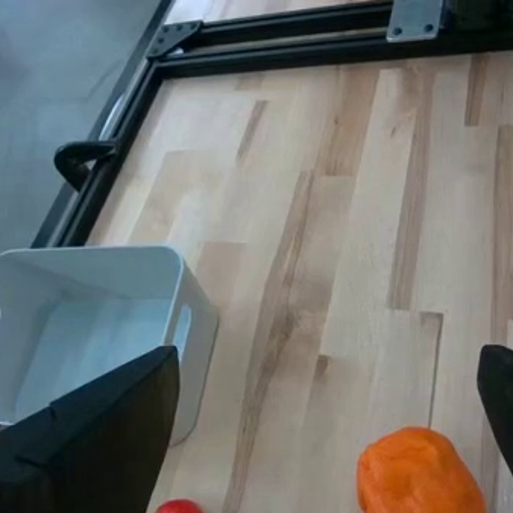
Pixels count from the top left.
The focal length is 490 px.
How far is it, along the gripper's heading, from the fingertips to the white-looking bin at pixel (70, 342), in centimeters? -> The axial distance from the jaws to the white-looking bin at pixel (70, 342) is 30.4 cm.
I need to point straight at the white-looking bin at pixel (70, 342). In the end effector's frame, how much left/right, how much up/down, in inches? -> The alignment correction needed for the white-looking bin at pixel (70, 342) in the gripper's frame is 8.2 in left and 6.0 in down.
